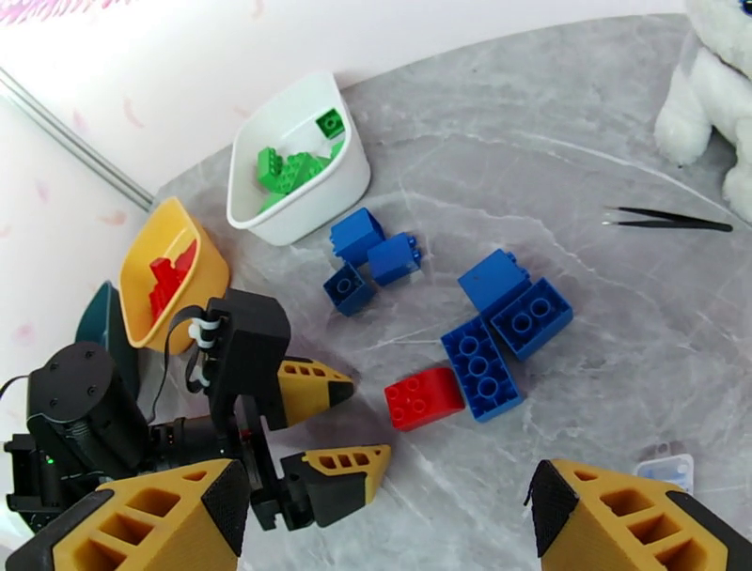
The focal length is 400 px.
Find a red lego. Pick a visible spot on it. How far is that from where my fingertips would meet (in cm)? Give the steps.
Where the fingertips would meet: at (394, 484), depth ≈ 9.0 cm
Red lego: at (427, 397), depth ≈ 25.8 cm
Forward = object depth - fingertip depth = 25.8 - 9.0 = 16.8 cm
Right of the fingertips ≈ 2.6 cm
Down from the fingertips ≈ 2.4 cm
Total distance = √(forward² + right² + down²) = √(16.8² + 2.6² + 2.4²) = 17.2 cm
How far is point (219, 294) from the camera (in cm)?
43.5
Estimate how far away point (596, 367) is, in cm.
22.9
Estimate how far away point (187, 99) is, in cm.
55.7
